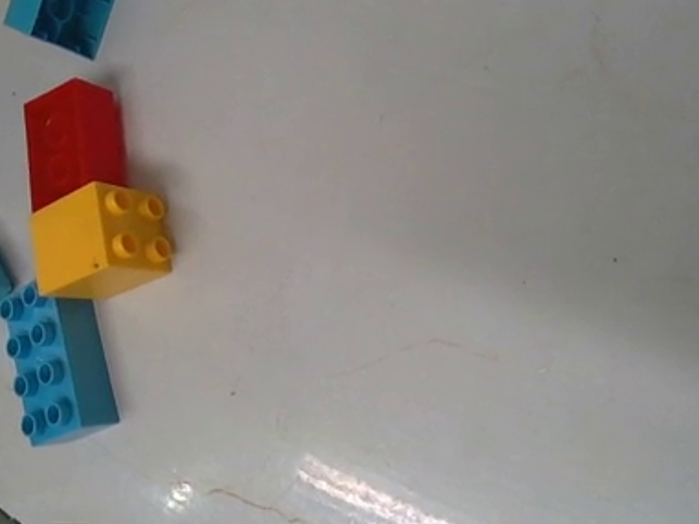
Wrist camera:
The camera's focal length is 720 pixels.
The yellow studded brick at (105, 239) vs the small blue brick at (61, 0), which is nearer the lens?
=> The yellow studded brick.
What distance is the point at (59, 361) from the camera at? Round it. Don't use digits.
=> Twenty-seven centimetres.
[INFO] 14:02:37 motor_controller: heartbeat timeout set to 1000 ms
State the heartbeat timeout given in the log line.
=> 1000 ms
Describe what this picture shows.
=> Several colourful toy building bricks lie along the left side of a shiny, pale grey surface with a few marks on it.
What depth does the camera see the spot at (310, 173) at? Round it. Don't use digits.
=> Twenty-four centimetres.
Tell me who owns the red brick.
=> The photo can't show who owns it.
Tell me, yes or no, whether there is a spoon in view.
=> No, there is no spoon in view.
